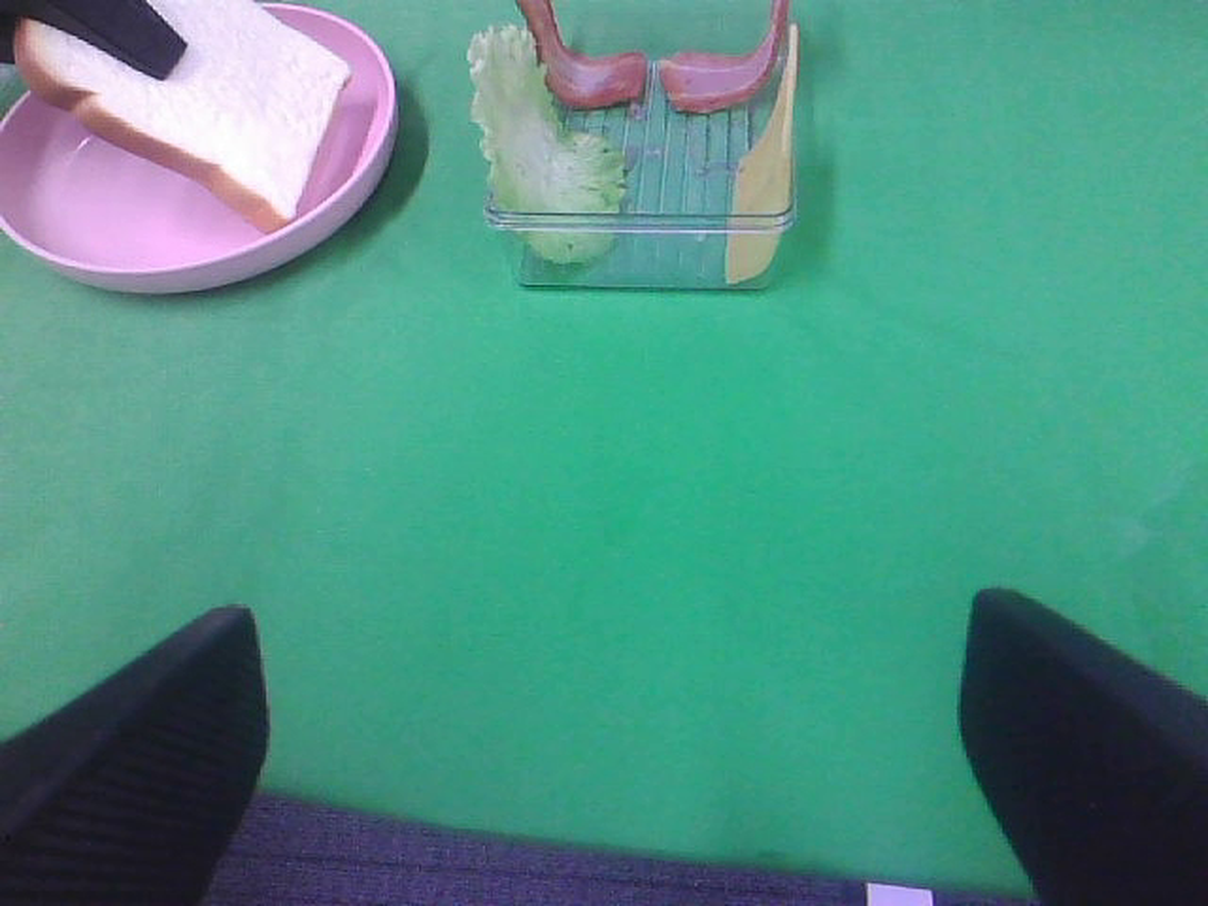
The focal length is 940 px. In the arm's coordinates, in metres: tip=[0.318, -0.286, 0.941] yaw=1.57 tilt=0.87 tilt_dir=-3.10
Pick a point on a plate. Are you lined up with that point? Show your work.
Plate: at (106, 216)
Going straight down, the gripper lands at: (616, 829)
Gap right in the picture: about -0.245 m
Gap up in the picture: about 0.283 m
Picture right, in the arm's axes = (cos(yaw), sin(yaw)) = (cos(1.57), sin(1.57)) = (0.001, 1.000)
Picture up, in the arm's axes = (-sin(yaw), cos(yaw)) = (-1.000, 0.001)
Move = gap right * picture right + gap up * picture up = -0.245 * (0.001, 1.000) + 0.283 * (-1.000, 0.001) = (-0.283, -0.245) m
Target = tip + move = (0.318, -0.286) + (-0.283, -0.245) = (0.035, -0.531) m
Length of the move = sqrt((-0.283)^2 + (-0.245)^2) = 0.374 m
Lined up (within 0.02 m)? 0.374 >= 0.02, so no
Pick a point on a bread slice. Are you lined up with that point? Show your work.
Bread slice: at (240, 112)
Going straight down, the gripper lands at: (616, 829)
Gap right in the picture: about -0.179 m
Gap up in the picture: about 0.327 m
Picture right, in the arm's axes = (cos(yaw), sin(yaw)) = (cos(1.57), sin(1.57)) = (0.001, 1.000)
Picture up, in the arm's axes = (-sin(yaw), cos(yaw)) = (-1.000, 0.001)
Move = gap right * picture right + gap up * picture up = -0.179 * (0.001, 1.000) + 0.327 * (-1.000, 0.001) = (-0.327, -0.179) m
Target = tip + move = (0.318, -0.286) + (-0.327, -0.179) = (-0.009, -0.465) m
Length of the move = sqrt((-0.327)^2 + (-0.179)^2) = 0.373 m
Lined up (within 0.02 m)? 0.373 >= 0.02, so no
